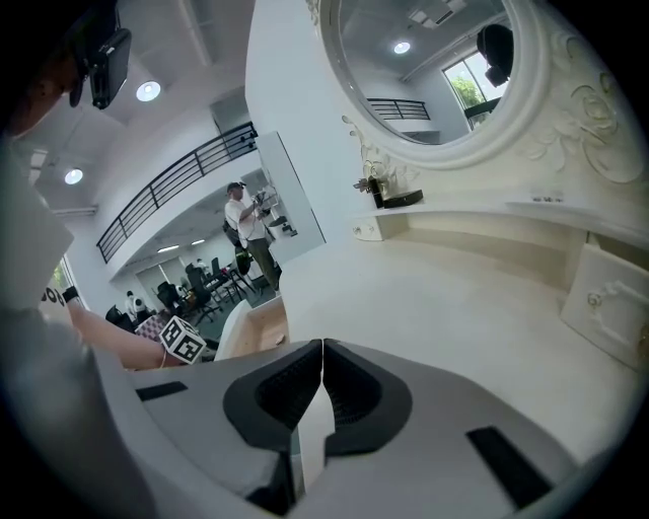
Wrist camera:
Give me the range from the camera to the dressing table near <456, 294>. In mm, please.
152 mm
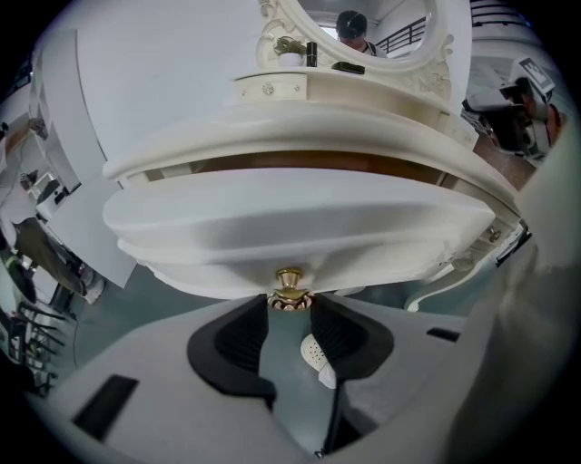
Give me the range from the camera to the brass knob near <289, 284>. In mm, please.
94 mm
